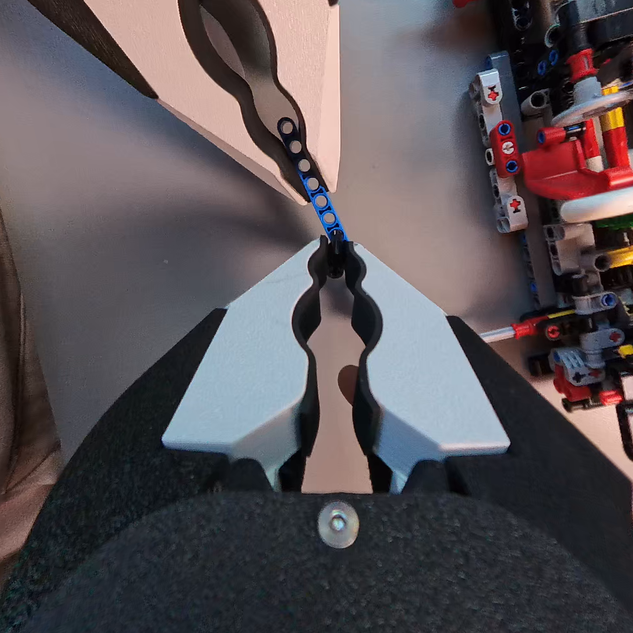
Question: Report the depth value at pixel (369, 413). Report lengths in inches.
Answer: 2.9 in

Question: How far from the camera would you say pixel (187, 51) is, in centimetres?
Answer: 9.8 cm

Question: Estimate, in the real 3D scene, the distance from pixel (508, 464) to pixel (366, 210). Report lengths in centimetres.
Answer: 13.4 cm

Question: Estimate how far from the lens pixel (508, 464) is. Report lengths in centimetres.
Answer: 6.2 cm

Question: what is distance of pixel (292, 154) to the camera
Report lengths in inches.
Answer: 5.2 in

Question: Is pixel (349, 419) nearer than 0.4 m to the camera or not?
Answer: Yes

